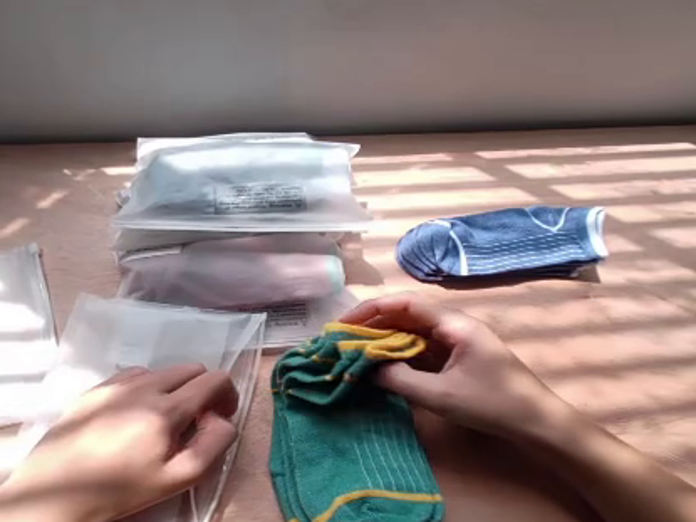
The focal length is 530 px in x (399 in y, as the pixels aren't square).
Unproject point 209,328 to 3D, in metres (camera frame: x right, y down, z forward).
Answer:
(-0.101, 0.064, 0.365)

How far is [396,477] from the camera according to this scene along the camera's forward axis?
305 millimetres

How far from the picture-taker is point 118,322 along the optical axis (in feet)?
1.16

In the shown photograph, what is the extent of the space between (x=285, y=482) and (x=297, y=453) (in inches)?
0.96

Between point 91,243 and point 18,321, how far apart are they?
0.11 m

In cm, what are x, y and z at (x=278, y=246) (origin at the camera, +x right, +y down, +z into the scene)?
(-5.7, -1.4, 41.8)

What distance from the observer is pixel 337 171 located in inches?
16.91

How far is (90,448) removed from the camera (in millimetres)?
247

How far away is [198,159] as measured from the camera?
1.348ft

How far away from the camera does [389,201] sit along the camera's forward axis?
53.5 centimetres

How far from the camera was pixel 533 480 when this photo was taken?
341 millimetres

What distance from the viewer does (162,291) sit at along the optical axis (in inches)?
14.91

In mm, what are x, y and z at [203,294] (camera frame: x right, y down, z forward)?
(-110, 33, 382)

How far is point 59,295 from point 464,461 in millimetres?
339

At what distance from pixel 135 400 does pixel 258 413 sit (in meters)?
0.10

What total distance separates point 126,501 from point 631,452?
27.5 centimetres

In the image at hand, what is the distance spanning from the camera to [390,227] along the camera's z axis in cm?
50.6
